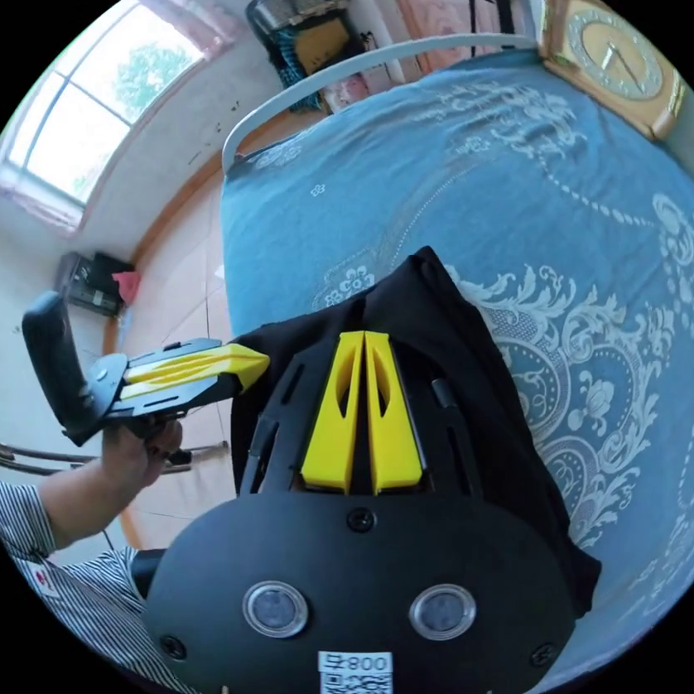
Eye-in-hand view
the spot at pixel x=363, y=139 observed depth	36.3 centimeters.
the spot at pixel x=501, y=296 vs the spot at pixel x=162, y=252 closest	The spot at pixel x=501, y=296.
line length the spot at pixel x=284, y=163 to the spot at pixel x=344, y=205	26.5 centimeters.
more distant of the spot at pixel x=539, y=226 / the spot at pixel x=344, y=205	The spot at pixel x=344, y=205.
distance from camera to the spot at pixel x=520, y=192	22.7 centimeters.
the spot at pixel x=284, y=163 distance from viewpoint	43.9 centimeters.
